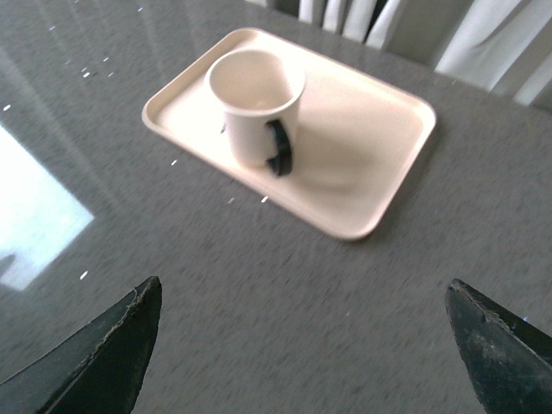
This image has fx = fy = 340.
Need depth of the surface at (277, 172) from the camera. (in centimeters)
34.9
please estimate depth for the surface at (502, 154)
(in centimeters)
39.6
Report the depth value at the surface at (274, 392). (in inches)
10.8
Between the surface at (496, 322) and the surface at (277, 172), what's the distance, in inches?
11.1
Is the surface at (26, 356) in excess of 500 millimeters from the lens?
No
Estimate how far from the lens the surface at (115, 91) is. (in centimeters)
43.6
